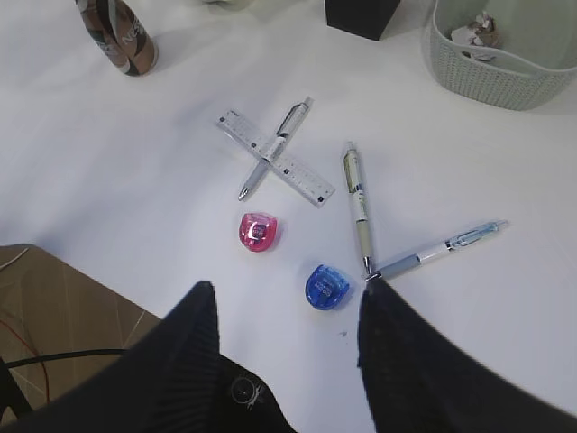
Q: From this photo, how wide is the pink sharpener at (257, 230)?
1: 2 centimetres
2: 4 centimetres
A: 2
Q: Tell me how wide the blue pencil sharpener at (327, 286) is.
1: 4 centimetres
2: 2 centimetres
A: 1
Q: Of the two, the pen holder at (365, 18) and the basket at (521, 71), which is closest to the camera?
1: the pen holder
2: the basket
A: 2
